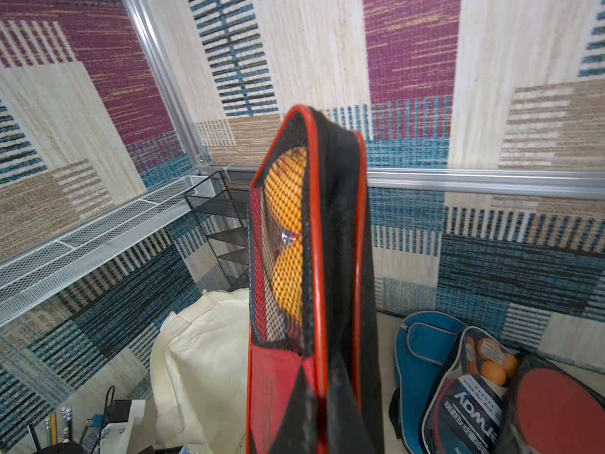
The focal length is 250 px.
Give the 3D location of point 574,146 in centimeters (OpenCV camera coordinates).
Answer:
(38.8, -10.7, 33.5)

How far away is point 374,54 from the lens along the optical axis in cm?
40.0

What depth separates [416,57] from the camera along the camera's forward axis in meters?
0.374

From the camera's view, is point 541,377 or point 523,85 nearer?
point 523,85

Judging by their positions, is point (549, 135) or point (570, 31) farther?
point (549, 135)

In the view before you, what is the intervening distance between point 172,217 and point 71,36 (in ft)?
1.175

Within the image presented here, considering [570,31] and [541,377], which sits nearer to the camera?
[570,31]

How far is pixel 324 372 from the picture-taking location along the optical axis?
7.9 cm

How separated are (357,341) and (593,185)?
1.521ft

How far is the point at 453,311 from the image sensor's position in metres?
0.591

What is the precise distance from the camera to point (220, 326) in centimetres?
48.7

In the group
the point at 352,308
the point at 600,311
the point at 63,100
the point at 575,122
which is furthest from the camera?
the point at 63,100

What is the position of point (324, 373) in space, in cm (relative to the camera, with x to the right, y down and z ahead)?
(0.7, 4.2, 7.9)

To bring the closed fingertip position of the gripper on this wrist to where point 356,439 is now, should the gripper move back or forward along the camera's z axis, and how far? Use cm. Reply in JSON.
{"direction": "back", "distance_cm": 3.5}

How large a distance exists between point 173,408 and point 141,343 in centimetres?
33.6

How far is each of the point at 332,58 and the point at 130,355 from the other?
2.572 feet

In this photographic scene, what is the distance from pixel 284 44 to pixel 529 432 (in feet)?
2.396

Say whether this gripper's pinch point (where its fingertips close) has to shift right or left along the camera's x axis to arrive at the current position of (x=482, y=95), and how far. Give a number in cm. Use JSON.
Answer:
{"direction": "right", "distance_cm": 26.0}

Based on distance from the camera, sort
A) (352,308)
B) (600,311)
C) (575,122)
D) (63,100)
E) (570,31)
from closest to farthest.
1. (352,308)
2. (570,31)
3. (575,122)
4. (600,311)
5. (63,100)

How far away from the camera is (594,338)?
1.490 feet

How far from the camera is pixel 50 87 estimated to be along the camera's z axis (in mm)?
495

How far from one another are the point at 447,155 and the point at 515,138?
9.5 centimetres

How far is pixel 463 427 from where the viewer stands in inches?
15.87

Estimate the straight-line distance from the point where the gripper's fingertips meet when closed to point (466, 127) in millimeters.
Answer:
439

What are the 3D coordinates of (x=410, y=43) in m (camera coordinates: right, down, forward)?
(0.162, -0.256, 0.369)

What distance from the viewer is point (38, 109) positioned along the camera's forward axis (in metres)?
0.486

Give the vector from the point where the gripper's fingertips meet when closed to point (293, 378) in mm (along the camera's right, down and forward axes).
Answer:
(-11, 3, 2)
